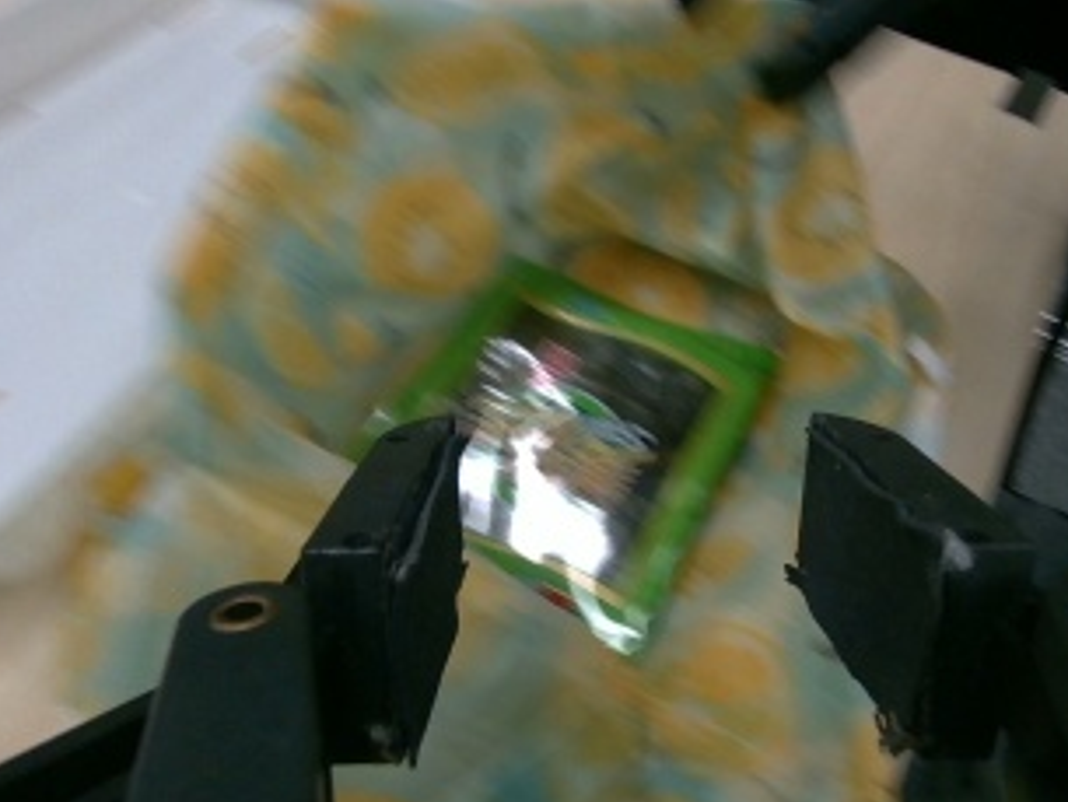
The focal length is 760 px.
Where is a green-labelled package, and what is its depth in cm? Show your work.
Position in the image: (604, 393)
Edge pixels: (422, 370), (707, 506)
Span in the image = √((707 − 422)² + (506 − 370)²) = 316 px
Physical span ≈ 10.7 cm
Depth = focal length × physical span / span in the image = 760 × 10.7 / 316 = 25.7 cm
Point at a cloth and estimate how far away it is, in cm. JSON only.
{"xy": [593, 194], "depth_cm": 27.0}
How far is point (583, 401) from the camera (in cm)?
26.5
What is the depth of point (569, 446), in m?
0.255
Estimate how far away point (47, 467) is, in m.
0.216
